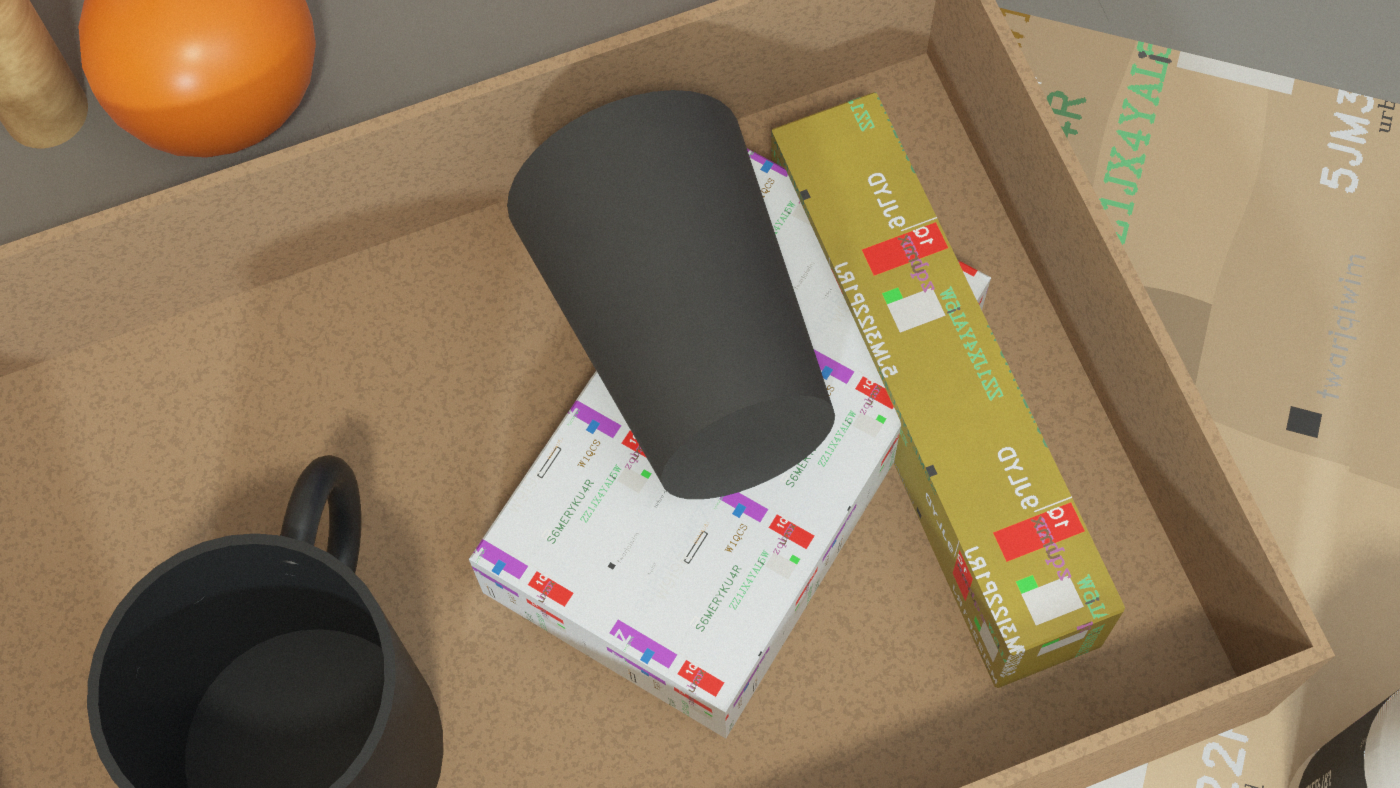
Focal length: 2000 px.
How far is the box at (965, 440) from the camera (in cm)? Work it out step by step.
Actual size ≈ 19.1 cm
Opposite edges: (818, 112), (1065, 660)
Apparent size = √((1065 - 818)² + (660 - 112)²) = 601 px
Depth = focal length · actual size / apparent size = 2000 · 19.1 / 601 = 63.6 cm
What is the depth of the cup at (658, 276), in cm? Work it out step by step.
Actual size ≈ 12.2 cm
Opposite edges: (602, 106), (731, 493)
Apparent size = √((731 - 602)² + (493 - 106)²) = 408 px
Depth = focal length · actual size / apparent size = 2000 · 12.2 / 408 = 59.8 cm
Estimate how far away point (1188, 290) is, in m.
0.68
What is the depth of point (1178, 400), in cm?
58.7
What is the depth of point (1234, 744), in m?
0.62
